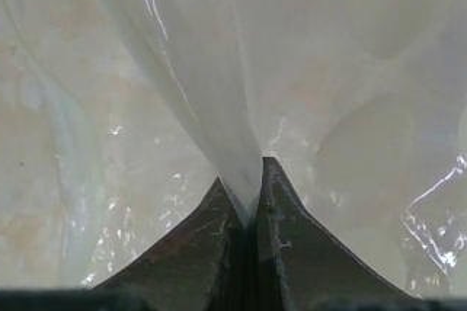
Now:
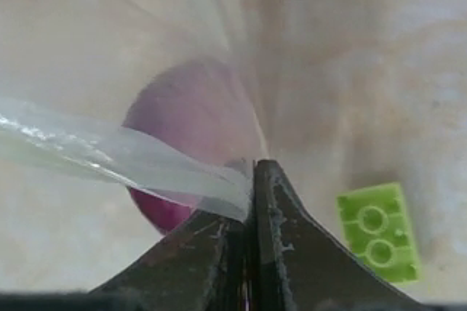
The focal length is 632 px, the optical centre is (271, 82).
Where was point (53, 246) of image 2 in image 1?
out of view
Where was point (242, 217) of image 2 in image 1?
on the gripper
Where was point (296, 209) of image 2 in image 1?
on the gripper
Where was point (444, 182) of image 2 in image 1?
out of view
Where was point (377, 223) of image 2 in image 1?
out of view
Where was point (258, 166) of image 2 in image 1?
on the gripper
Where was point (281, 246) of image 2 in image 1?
on the gripper
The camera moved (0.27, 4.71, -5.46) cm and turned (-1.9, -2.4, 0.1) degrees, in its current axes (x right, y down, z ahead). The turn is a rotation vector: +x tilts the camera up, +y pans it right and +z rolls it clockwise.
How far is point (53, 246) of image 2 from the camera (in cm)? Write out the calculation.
In image 1: out of view, so can't triangulate
Depth by eye ≈ 37.6 cm
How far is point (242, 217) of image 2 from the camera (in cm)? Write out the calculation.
In image 1: it moves with the camera, so can't triangulate
Depth by eye ≈ 10.7 cm
